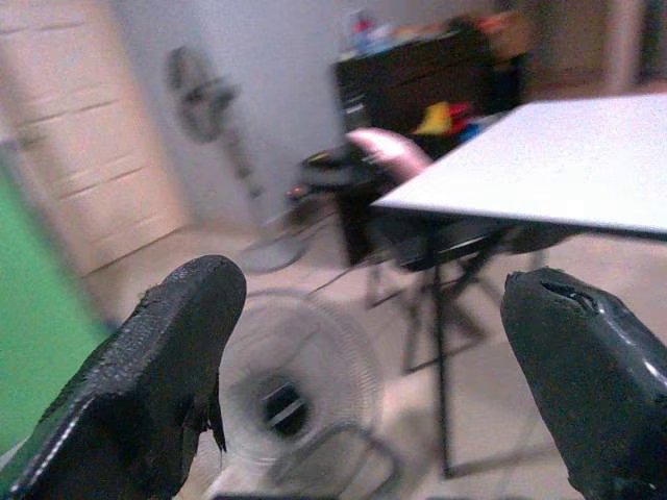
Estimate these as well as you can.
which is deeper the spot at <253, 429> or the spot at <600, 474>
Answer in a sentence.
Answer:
Between the spot at <253, 429> and the spot at <600, 474>, the object deeper in the scene is the spot at <253, 429>.
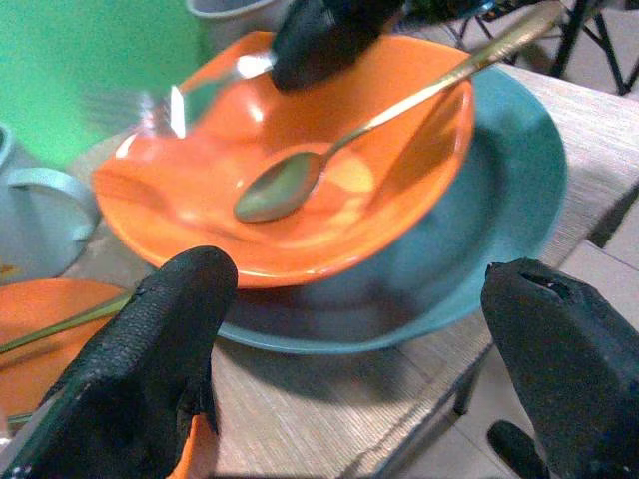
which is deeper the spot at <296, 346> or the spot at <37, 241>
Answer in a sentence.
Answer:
Between the spot at <296, 346> and the spot at <37, 241>, the object deeper in the scene is the spot at <37, 241>.
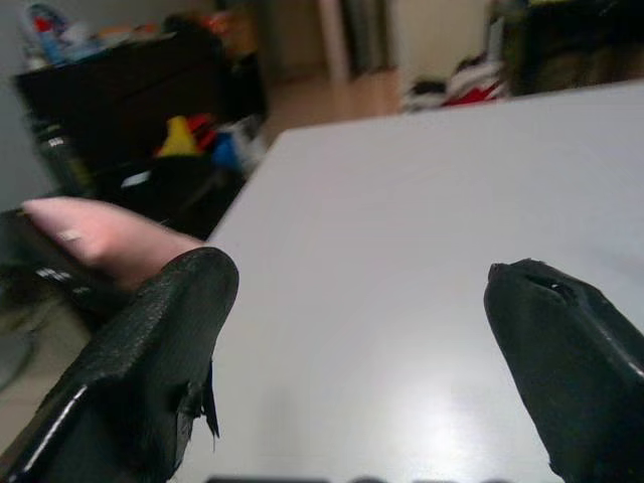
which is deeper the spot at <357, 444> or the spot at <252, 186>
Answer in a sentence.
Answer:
Between the spot at <357, 444> and the spot at <252, 186>, the object deeper in the scene is the spot at <252, 186>.
